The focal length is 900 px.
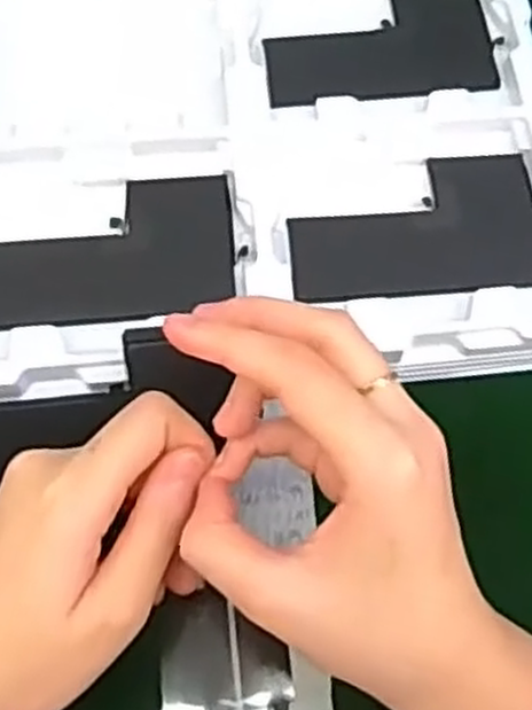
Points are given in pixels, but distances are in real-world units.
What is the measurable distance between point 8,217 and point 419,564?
8.63 inches

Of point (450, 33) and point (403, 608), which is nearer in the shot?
point (403, 608)

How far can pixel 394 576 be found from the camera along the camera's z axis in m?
0.255

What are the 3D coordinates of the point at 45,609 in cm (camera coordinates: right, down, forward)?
(-6.3, 7.3, 27.0)

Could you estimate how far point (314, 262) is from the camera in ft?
1.214

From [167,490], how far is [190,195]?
14.3 centimetres

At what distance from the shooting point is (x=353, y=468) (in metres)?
0.247

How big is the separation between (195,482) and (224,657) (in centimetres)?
8.5

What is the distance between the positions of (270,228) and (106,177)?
2.92 inches

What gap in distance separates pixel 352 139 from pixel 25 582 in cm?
22.8

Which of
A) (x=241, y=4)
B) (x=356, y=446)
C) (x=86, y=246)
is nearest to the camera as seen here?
(x=356, y=446)

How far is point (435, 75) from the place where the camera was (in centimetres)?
40.6

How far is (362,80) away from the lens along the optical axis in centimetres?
40.2

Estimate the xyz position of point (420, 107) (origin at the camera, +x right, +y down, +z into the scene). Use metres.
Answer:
(0.070, -0.112, 0.397)

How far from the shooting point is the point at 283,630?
26.0 centimetres

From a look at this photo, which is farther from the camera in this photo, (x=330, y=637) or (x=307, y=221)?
(x=307, y=221)

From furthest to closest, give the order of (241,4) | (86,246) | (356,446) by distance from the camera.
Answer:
(241,4) → (86,246) → (356,446)

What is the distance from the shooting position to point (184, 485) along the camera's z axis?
0.941 feet

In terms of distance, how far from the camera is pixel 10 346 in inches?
13.84

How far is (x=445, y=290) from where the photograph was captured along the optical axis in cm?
36.7

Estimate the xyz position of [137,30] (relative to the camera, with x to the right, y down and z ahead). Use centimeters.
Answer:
(-5.9, -14.9, 40.5)

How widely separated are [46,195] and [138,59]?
8.0 centimetres

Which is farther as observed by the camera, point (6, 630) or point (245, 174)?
point (245, 174)
